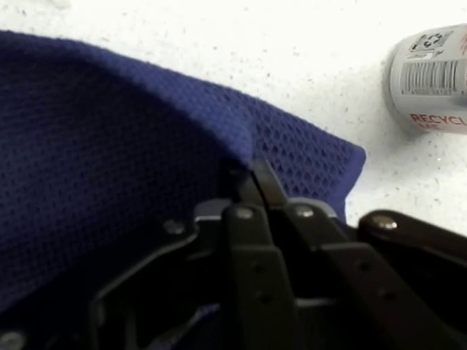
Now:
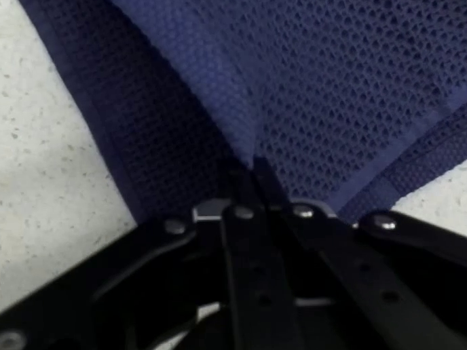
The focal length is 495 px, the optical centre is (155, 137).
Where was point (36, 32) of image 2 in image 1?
out of view
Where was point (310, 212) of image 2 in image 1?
on the gripper
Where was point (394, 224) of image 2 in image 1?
on the gripper
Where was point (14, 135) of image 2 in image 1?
out of view
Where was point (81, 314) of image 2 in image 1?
on the gripper
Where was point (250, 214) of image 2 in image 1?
on the gripper
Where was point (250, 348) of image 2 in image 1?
on the gripper
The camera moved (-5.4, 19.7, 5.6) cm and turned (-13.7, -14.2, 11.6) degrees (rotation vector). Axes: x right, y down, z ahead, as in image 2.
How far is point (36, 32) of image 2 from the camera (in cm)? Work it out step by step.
Same point in image 1: out of view, so can't triangulate
Depth by eye ~ 21.9 cm
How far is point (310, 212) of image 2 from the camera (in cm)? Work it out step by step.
Same point in image 1: it moves with the camera, so can't triangulate
Depth by eye ~ 12.5 cm
